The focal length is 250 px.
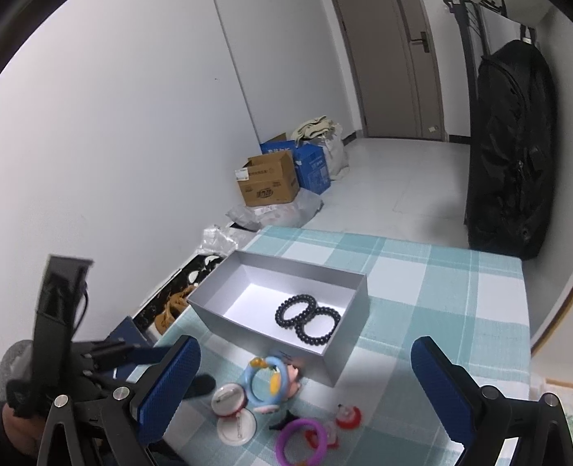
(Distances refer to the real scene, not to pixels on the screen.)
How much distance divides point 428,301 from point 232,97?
1346mm

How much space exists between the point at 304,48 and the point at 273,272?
6.498ft

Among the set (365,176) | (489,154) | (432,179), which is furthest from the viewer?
(365,176)

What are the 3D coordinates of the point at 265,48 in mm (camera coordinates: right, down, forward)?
(-158, -1198, 1313)

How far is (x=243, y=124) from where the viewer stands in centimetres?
131.2

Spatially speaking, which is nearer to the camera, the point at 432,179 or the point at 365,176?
the point at 432,179

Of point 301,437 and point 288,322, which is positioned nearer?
point 301,437

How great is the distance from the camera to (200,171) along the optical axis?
1.160 m

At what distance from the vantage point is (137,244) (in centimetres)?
95.7

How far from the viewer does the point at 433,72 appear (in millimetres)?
1621

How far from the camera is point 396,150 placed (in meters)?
1.916

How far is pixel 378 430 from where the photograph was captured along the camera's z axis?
0.494 feet

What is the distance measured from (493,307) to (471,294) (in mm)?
33

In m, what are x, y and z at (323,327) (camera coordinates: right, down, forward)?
(0.040, 0.104, 0.262)

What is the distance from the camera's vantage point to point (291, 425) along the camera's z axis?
0.166m

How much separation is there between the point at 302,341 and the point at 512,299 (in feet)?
0.836

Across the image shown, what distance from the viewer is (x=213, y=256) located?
45.79 inches

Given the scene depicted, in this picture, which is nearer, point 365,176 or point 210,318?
point 210,318

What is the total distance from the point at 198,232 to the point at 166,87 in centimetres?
72.7

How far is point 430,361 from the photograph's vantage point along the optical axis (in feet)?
0.244

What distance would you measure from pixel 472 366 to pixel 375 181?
1.466 metres

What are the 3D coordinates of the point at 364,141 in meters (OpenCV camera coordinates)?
(0.748, -0.933, 2.325)

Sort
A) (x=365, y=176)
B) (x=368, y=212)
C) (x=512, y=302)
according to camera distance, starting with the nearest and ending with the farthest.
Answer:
(x=512, y=302)
(x=368, y=212)
(x=365, y=176)
